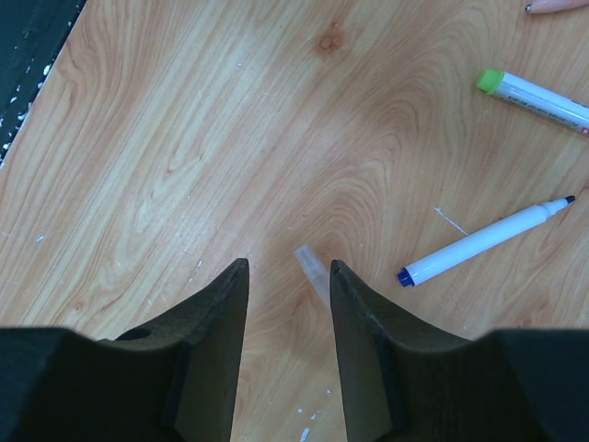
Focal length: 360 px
> Guess how far the spot at x=156, y=319 is from the lens. Answer in centimeters.
About 9 centimeters
> The spot at x=29, y=272: less than 10 centimeters from camera? Write 1 for yes and 0 for no.
0
> Guess how far the spot at x=409, y=180 is from the lens. Answer in centimeters.
About 17 centimeters
